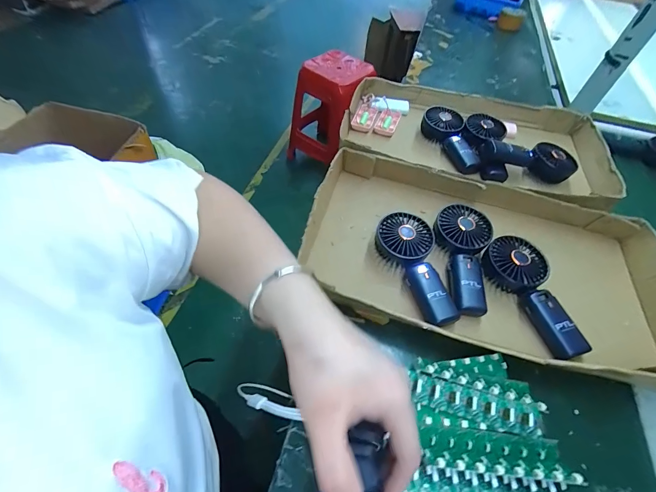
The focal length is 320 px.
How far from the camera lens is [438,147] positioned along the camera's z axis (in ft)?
2.245

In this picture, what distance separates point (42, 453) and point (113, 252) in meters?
0.109

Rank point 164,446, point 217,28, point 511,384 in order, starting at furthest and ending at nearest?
point 217,28
point 511,384
point 164,446

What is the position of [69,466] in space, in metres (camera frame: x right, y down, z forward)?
(-0.130, 0.111, 0.160)

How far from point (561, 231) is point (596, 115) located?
1.233 feet

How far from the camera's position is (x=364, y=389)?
0.209m

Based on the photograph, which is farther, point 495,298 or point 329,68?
point 329,68

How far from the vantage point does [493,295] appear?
47.7 centimetres

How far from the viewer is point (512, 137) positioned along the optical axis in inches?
27.67

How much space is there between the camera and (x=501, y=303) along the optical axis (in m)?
0.469

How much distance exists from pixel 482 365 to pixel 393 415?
24.3 cm

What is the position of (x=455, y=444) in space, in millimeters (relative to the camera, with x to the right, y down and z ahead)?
(134, 208, 333)

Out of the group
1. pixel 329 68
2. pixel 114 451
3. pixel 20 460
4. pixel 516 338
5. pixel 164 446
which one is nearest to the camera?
pixel 20 460

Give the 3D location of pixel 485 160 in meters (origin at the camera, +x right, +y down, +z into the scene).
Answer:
(0.302, -0.164, 0.606)

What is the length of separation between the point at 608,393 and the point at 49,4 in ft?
9.509

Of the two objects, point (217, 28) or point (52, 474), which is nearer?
point (52, 474)

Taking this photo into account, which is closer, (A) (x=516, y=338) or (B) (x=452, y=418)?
(B) (x=452, y=418)

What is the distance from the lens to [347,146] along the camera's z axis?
0.574 meters

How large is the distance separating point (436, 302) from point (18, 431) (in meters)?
0.410

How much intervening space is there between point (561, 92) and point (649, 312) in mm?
700

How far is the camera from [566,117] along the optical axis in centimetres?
72.1

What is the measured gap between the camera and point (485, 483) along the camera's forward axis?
0.315m

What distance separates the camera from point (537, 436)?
13.24 inches
